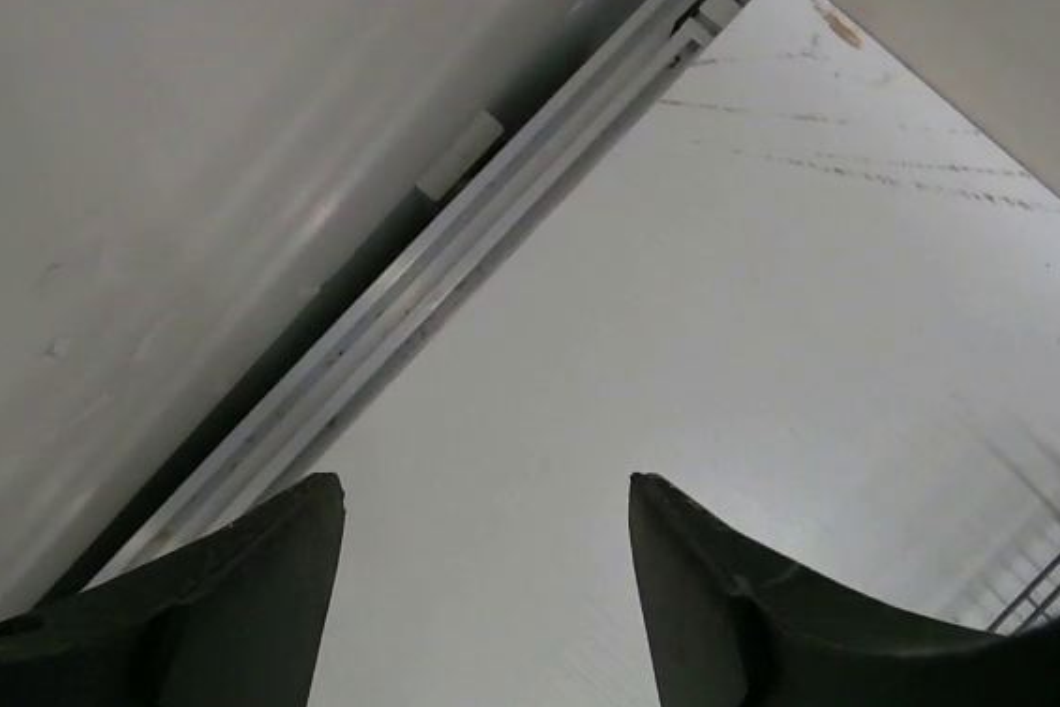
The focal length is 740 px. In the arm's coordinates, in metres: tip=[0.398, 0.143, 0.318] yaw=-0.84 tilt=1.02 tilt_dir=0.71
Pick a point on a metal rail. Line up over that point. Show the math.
Metal rail: pixel (468, 231)
Spot straight below the gripper: (486, 498)
Error right in the picture ~ -0.011 m
Error up in the picture ~ 0.166 m
Picture right, in the arm's axes = (cos(yaw), sin(yaw)) = (cos(-0.84), sin(-0.84)) = (0.667, -0.745)
Picture up, in the arm's axes = (-sin(yaw), cos(yaw)) = (0.745, 0.667)
Move = error right * picture right + error up * picture up = -0.011 * (0.667, -0.745) + 0.166 * (0.745, 0.667) = (0.116, 0.119) m
Goal = tip + move = (0.398, 0.143) + (0.116, 0.119) = (0.514, 0.262) m
Distance to move = sqrt(0.116**2 + 0.119**2) = 0.166 m
Lined up already (within 0.02 m)? 0.166 >= 0.02, so no
